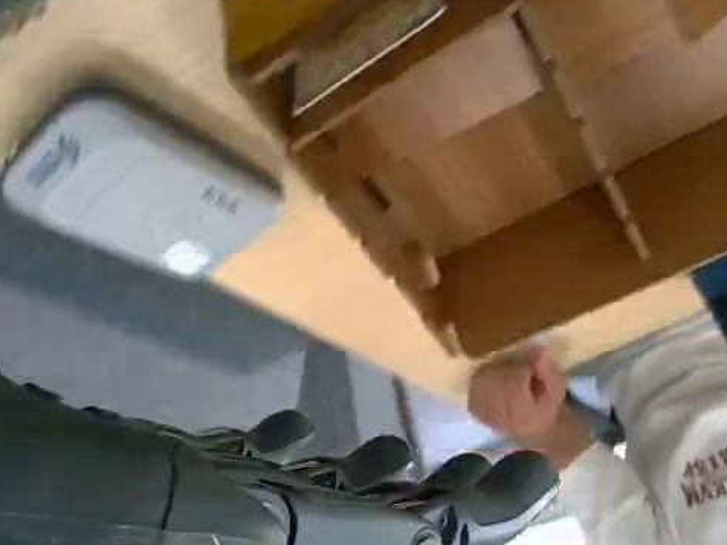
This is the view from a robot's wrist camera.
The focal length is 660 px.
What's the camera depth reading for the sensor at pixel (139, 188)? Answer: 333 mm
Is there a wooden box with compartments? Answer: Yes, on the table.
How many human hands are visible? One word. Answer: One
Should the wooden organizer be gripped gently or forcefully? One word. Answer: Gently
